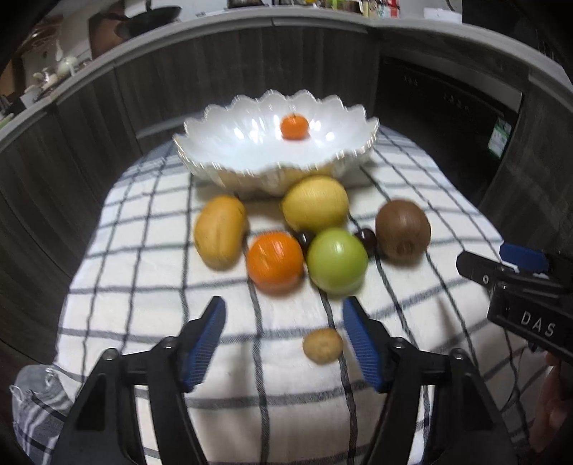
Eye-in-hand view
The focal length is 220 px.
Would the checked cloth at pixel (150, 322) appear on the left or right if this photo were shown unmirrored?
left
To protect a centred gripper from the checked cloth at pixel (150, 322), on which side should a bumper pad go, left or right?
left
